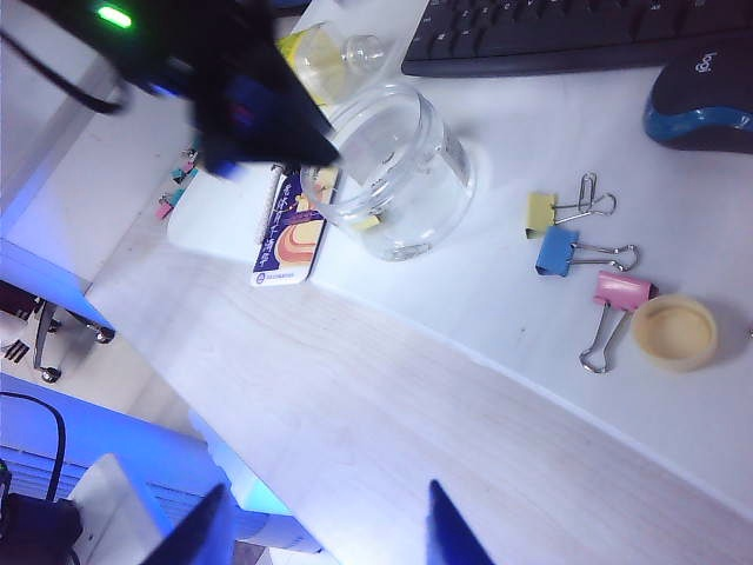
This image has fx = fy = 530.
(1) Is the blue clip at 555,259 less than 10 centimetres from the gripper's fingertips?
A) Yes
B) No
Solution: B) No
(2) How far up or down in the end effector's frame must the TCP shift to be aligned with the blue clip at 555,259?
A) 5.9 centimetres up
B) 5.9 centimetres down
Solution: B) 5.9 centimetres down
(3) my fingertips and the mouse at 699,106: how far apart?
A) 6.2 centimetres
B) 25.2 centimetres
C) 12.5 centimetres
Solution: B) 25.2 centimetres
